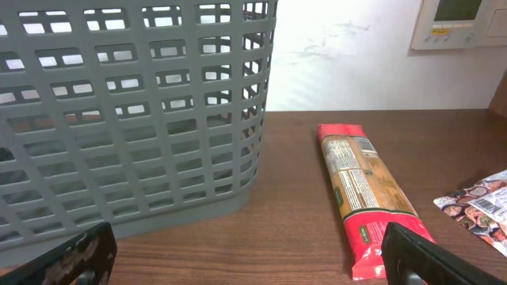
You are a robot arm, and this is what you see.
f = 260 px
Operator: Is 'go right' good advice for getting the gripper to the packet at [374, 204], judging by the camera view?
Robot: yes
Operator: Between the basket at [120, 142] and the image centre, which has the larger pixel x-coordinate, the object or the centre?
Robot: the centre
